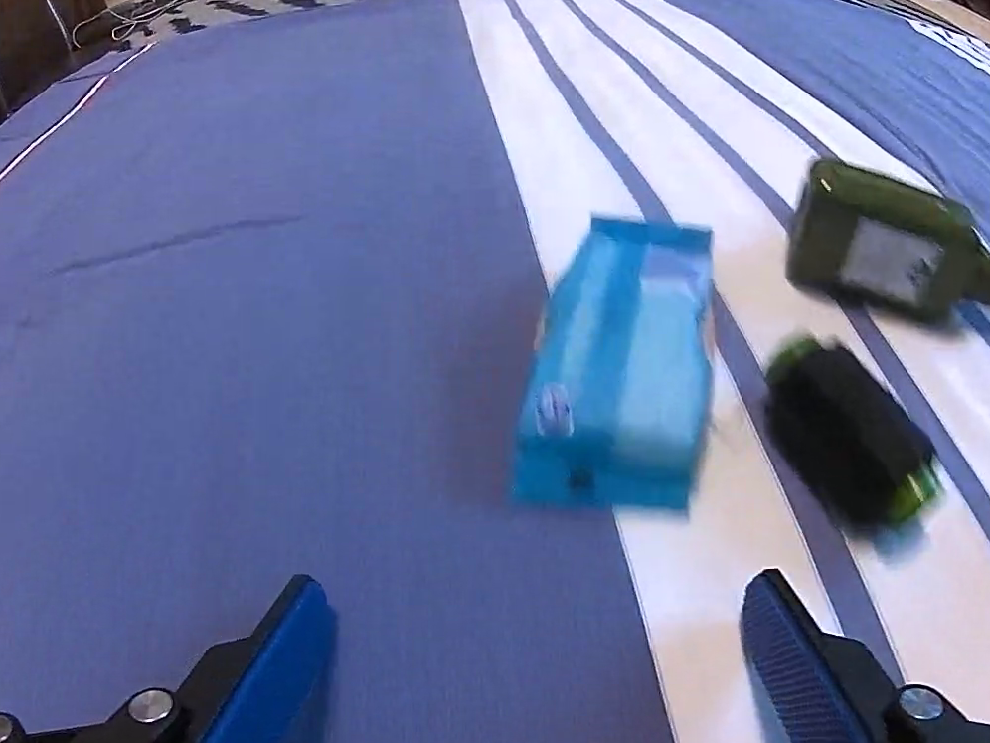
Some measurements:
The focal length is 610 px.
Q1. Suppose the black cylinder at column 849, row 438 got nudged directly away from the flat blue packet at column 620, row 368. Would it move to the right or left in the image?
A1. right

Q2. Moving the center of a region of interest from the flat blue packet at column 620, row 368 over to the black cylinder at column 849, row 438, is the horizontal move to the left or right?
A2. right

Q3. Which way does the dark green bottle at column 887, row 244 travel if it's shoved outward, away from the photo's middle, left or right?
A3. right

